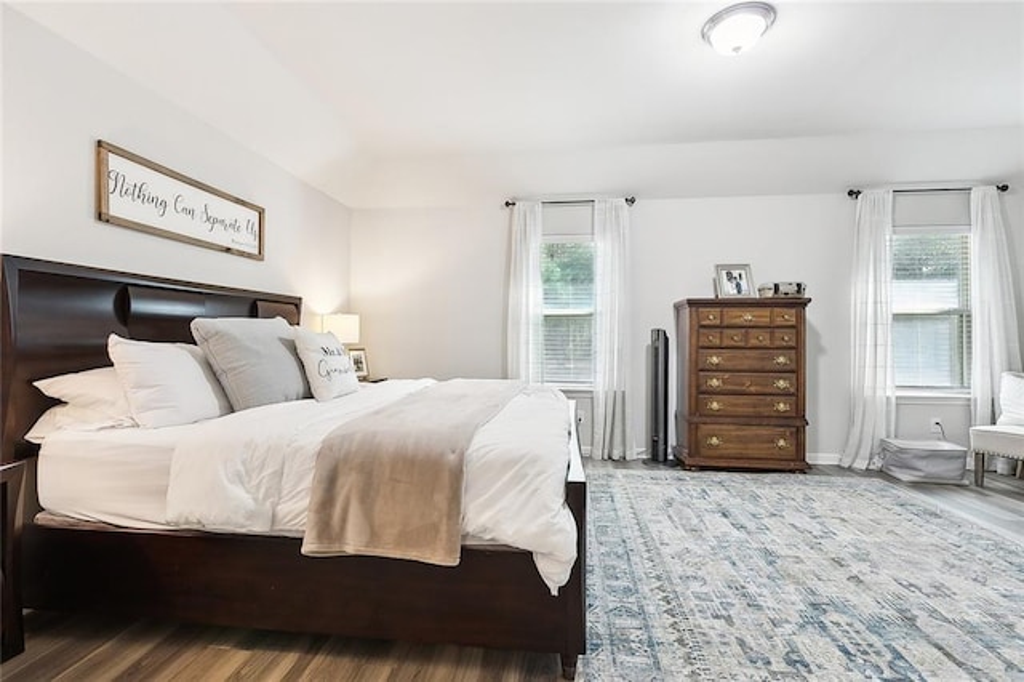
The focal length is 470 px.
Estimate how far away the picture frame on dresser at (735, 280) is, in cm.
410.5
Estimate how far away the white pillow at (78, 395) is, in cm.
176.4
